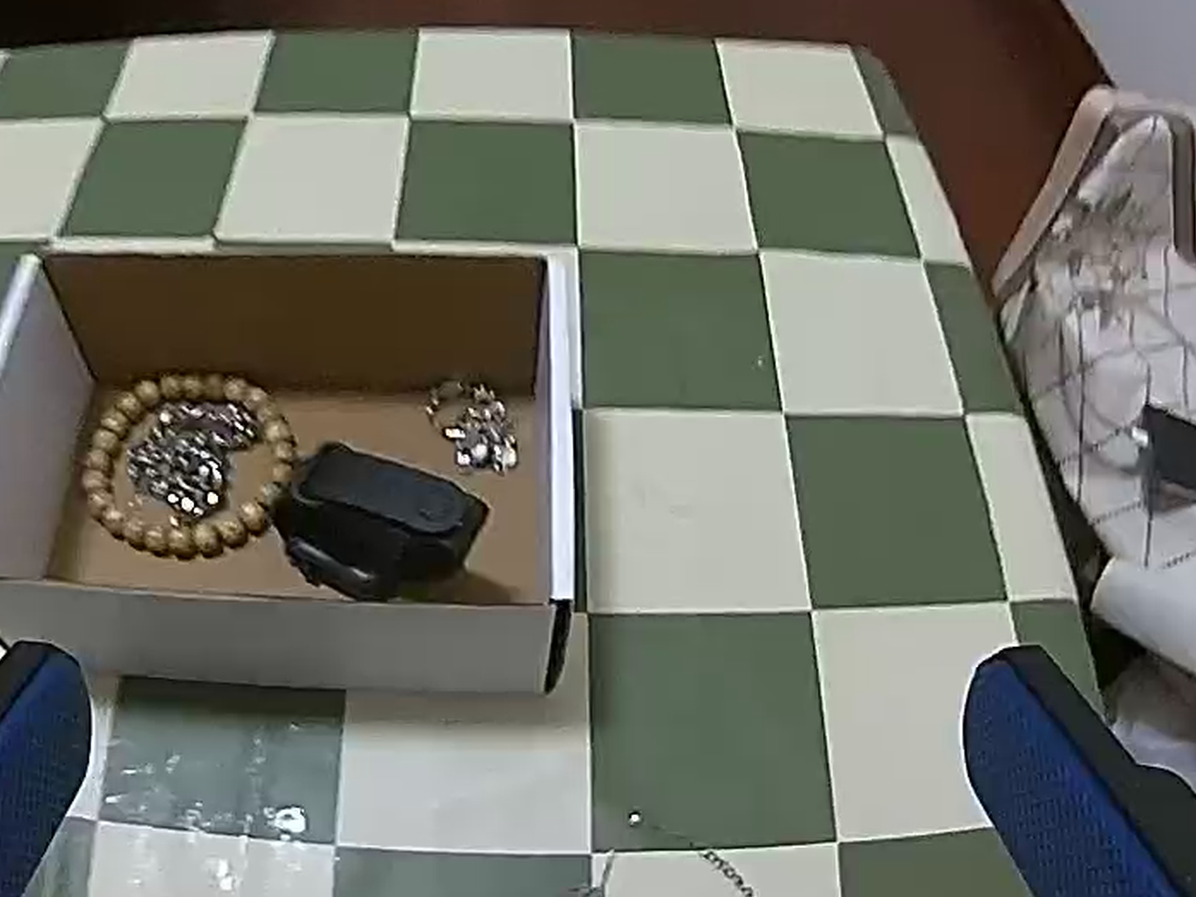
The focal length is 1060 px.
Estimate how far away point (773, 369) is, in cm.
40.2
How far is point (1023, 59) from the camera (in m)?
1.31
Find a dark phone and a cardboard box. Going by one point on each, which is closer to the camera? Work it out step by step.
Dark phone: at (1184, 458), depth ≈ 65.7 cm
Cardboard box: at (345, 342), depth ≈ 36.7 cm
Comparison: 36.7 < 65.7
Answer: cardboard box
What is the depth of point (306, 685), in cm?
31.6
